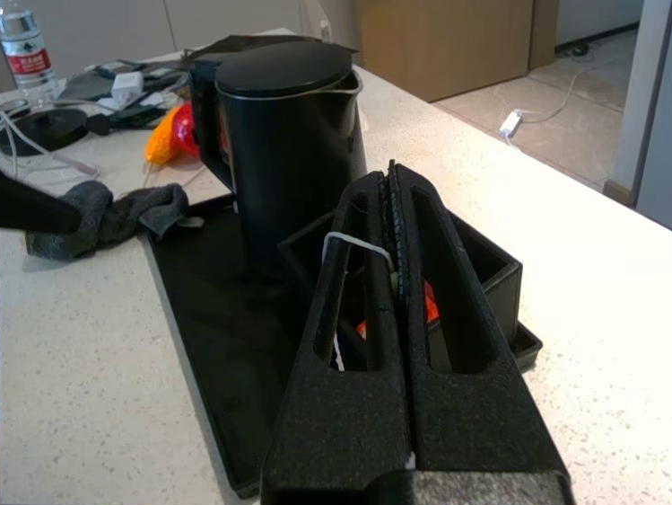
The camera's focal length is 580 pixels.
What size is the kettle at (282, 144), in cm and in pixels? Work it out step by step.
Physical size: about 16.7 cm
Opposite edges: (269, 45), (295, 231)
Size in the image = sqrt((295 - 269)^2 + (231 - 45)^2) = 188 px
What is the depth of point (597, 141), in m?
2.233
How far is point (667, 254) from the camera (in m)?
0.519
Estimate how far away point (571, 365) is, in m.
0.429
